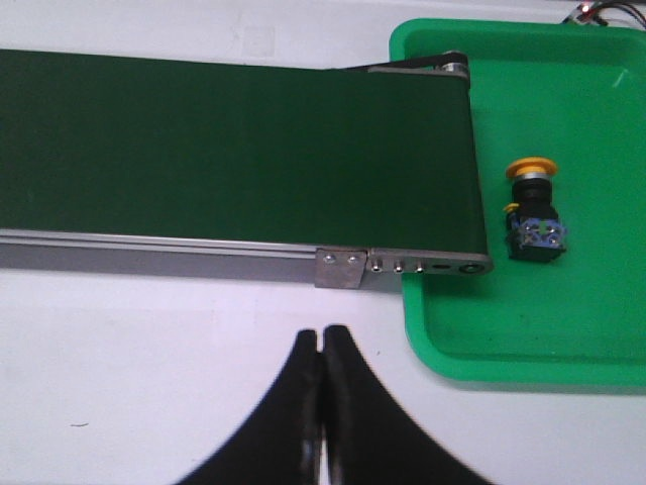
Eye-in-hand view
whats the distance to the bright green tray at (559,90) from the gripper fingers
Report lengths in meters.

0.440

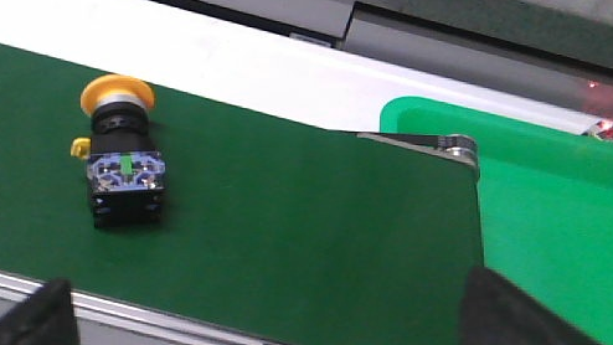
whats the distance to the green tray at (573,224) from the gripper fingers
Report lengths in meters.

0.406

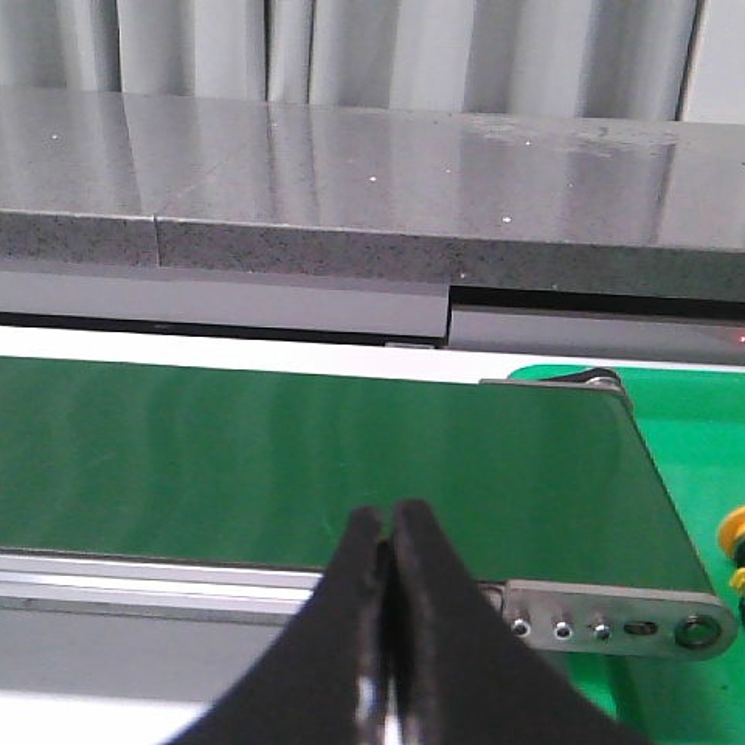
whats the distance to the bright green tray at (733,438) from the gripper fingers
Report lengths in meters.

0.430

